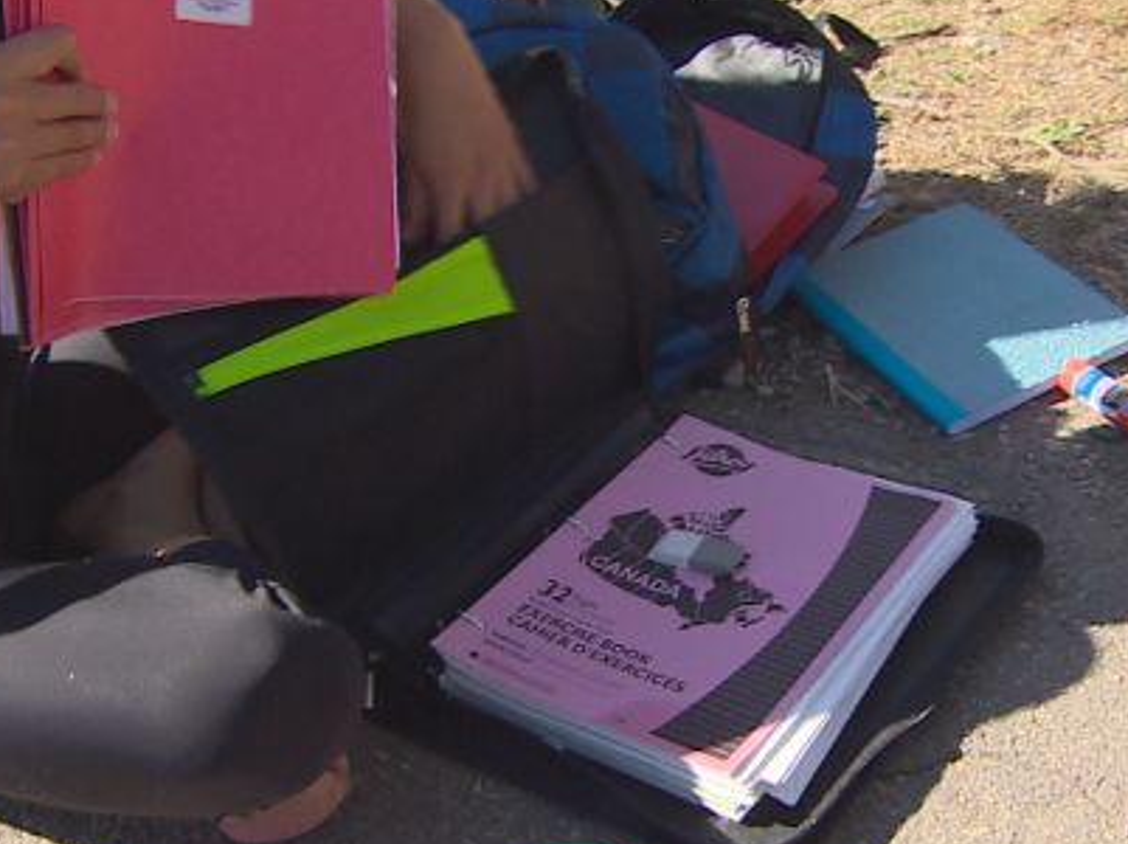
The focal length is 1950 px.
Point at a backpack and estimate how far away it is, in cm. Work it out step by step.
Pixel: (673, 142)
Edge pixels: (623, 7), (797, 277)
Span in the image = √((797 − 623)² + (277 − 7)²) = 321 px
Actual span ≈ 24.1 cm
Depth = focal length × actual span / span in the image = 1950 × 24.1 / 321 = 146.4 cm
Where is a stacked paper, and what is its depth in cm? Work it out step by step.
Pixel: (707, 631)
Edge pixels: (459, 699), (971, 530)
Span in the image = √((971 − 459)² + (699 − 530)²) = 539 px
Actual span ≈ 32.4 cm
Depth = focal length × actual span / span in the image = 1950 × 32.4 / 539 = 117.2 cm
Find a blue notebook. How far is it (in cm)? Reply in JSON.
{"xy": [963, 313], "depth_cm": 146.9}
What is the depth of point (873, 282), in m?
1.507
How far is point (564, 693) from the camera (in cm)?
113.5
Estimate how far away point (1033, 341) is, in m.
1.437
